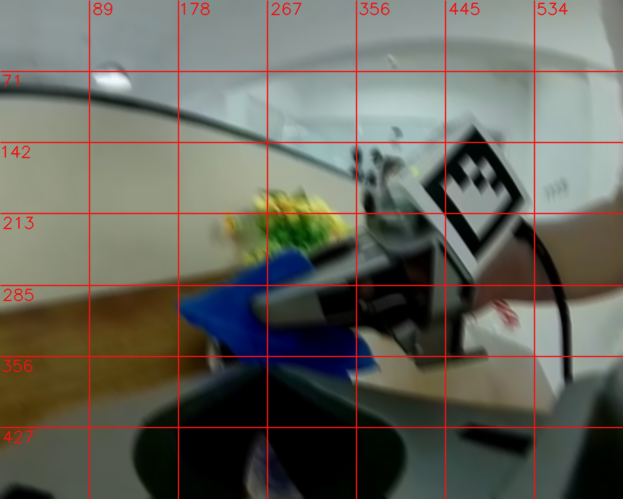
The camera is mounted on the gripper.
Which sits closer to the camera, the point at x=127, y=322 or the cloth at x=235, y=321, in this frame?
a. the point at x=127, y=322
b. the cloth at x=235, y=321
b
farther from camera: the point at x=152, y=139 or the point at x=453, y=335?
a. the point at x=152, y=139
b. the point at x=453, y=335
a
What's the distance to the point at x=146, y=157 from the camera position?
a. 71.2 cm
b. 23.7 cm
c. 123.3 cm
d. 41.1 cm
b
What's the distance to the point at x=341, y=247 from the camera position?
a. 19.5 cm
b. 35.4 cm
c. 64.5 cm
a
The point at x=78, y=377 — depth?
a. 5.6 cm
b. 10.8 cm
b
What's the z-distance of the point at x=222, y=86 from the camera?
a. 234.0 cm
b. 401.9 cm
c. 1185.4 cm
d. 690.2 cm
a
